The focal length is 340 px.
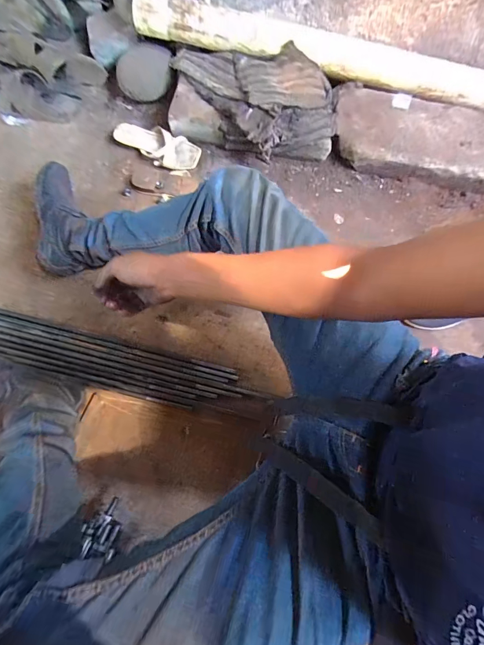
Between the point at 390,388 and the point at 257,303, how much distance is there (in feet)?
0.600

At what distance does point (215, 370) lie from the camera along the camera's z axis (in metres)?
0.726

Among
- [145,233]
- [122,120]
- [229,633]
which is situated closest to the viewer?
[229,633]

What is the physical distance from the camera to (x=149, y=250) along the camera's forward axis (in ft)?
2.139

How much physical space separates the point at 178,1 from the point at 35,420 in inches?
39.41

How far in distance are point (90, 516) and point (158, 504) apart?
13.4cm

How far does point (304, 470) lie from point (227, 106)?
0.837 m

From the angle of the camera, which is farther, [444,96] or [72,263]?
[444,96]

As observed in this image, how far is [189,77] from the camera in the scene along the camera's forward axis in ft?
2.871

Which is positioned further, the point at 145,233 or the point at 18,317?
the point at 18,317

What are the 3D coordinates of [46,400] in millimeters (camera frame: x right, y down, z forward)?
(-329, 131, 565)

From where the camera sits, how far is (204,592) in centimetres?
30.8

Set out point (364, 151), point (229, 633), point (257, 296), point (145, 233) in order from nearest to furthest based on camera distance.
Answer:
1. point (229, 633)
2. point (257, 296)
3. point (145, 233)
4. point (364, 151)

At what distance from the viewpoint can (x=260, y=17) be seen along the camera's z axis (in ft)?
2.786

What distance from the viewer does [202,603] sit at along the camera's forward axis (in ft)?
0.988

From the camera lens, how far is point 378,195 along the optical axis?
0.866 meters

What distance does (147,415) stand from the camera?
0.708 m

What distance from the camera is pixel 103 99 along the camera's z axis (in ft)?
3.128

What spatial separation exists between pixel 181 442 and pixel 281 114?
31.25 inches

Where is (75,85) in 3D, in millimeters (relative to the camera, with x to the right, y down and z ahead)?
(-471, -671, 953)

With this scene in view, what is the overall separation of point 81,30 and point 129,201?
639mm

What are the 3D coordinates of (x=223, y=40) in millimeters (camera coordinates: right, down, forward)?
(-48, -714, 854)

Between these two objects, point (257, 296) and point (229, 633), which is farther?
point (257, 296)
